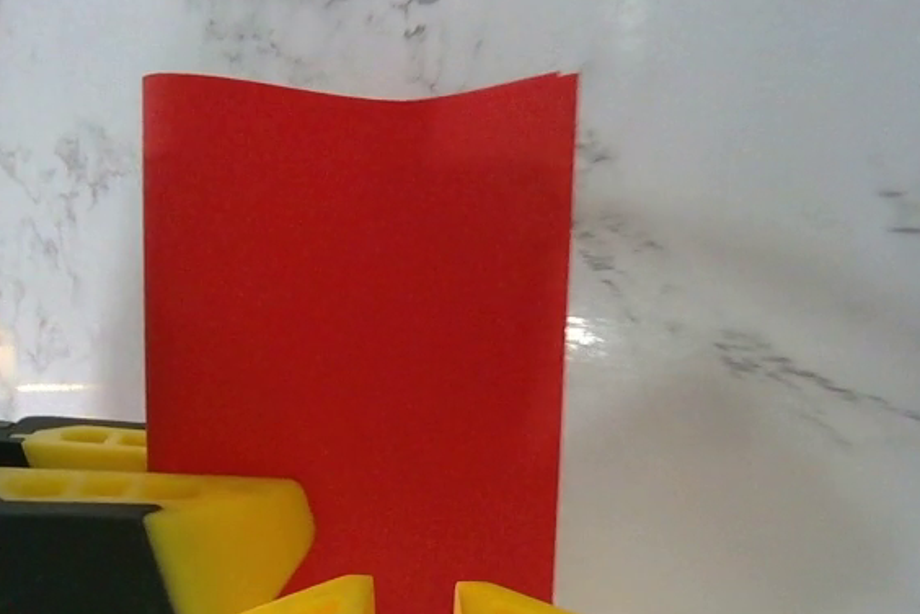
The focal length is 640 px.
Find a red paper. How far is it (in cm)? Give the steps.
Location: (356, 258)
Opposite edges: (147, 412), (560, 412)
Apparent size = 560 - 147 = 413 px
True size ~ 8.7 cm
Distance from the camera = focal length * true size / apparent size = 640 * 8.7 / 413 = 13.5 cm
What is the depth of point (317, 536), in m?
0.14
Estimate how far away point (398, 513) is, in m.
0.14
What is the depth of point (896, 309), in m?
0.09
